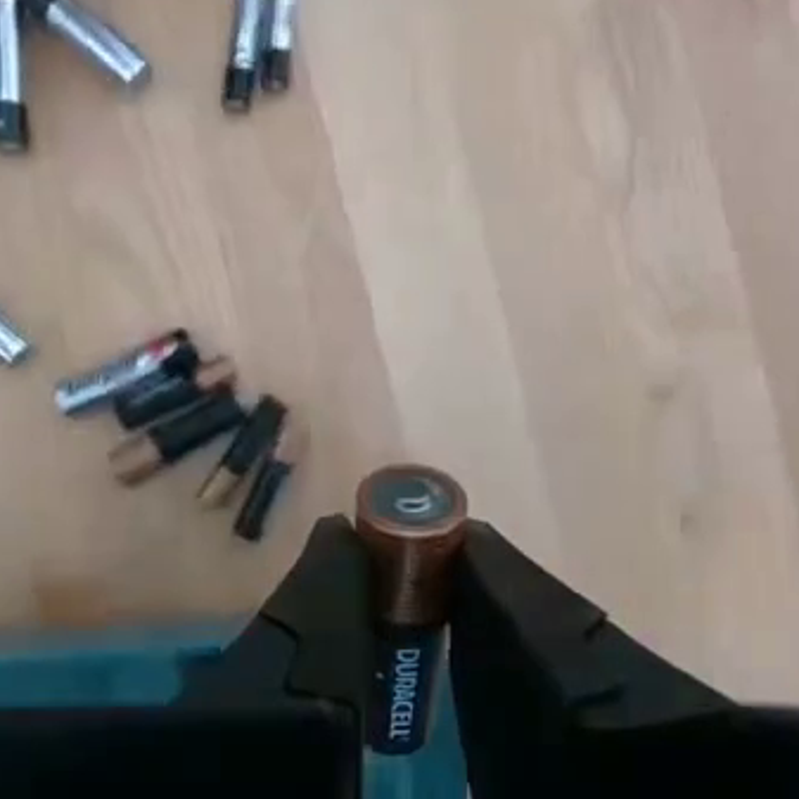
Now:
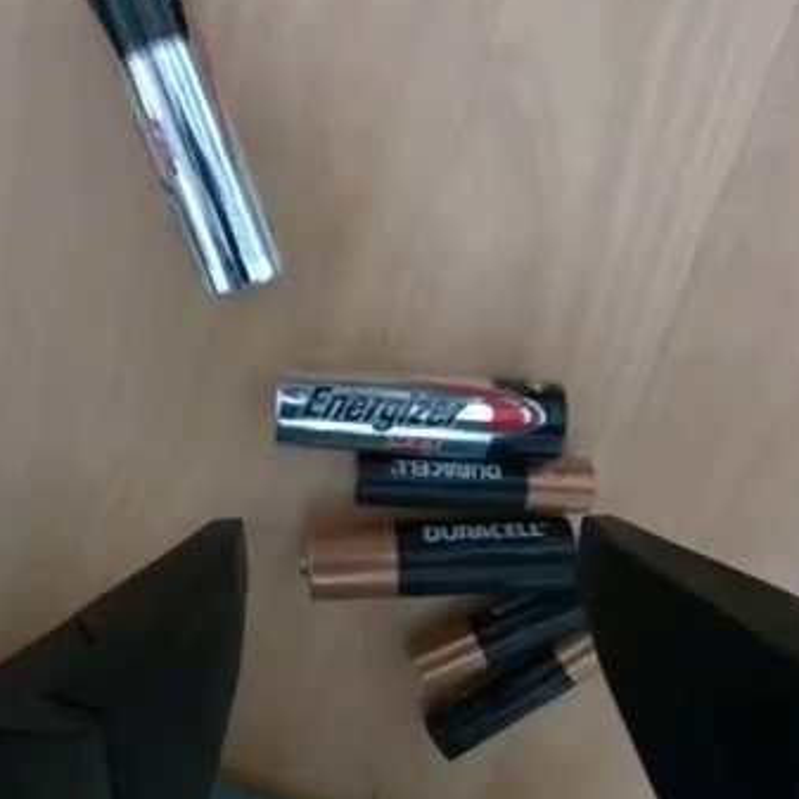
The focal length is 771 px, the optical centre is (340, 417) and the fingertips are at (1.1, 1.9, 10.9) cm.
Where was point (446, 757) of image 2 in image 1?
[251, 538]
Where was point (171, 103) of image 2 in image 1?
out of view
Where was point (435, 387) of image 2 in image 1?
[123, 357]
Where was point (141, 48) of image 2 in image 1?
out of view
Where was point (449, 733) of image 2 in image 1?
[246, 526]
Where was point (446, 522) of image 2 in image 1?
[171, 416]
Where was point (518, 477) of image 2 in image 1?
[188, 377]
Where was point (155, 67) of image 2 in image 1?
out of view
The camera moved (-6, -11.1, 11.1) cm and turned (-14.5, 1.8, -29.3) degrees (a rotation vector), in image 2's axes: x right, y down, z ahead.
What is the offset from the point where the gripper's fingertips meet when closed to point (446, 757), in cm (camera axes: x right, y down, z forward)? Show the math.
In image 1: (251, 538)
Lens distortion: small
Without the rotation = (251, 538) rotated by (14.5, -1.8, 29.3) degrees = (228, 285)
Parallax in y = 285 - 757 = -472 px
Pixels from centre = 285 - 417 = -132 px
Depth = (focal length × move down - pixels from centre × move ahead) / parallax = (771 × (-11.1) - (-132) × 11.1) / (-472) = (-8558.1 - (-1465.2)) / (-472) = -7092.9 / (-472) = 15.0 cm
Right of the camera = (x - centre x) × depth / focal length = (446 - 340) × 15.0 / 771 = 2.1 cm
Down from the camera = (y - centre y) × depth / focal length = (757 - 417) × 15.0 / 771 = 6.6 cm
Offset = (right, down, depth) - fingertips = (2.1, 6.6, 15.0) - (1.1, 1.9, 10.9) = (1.0, 4.7, 4.1) cm
If I closed now, would that point be between the fingertips? no
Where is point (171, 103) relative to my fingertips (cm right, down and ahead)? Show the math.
In image 1: out of view, so can't triangulate
Depth ≈ 11.1 cm
Right of the camera = (x - centre x) × depth / focal length = (171 - 340) × 11.1 / 771 = -2.4 cm
Down from the camera = (y - centre y) × depth / focal length = (103 - 417) × 11.1 / 771 = -4.5 cm
Offset = (right, down, depth) - fingertips = (-2.4, -4.5, 11.1) - (1.1, 1.9, 10.9) = (-3.5, -6.4, 0.2) cm
If I closed now, would that point be between the fingertips? no
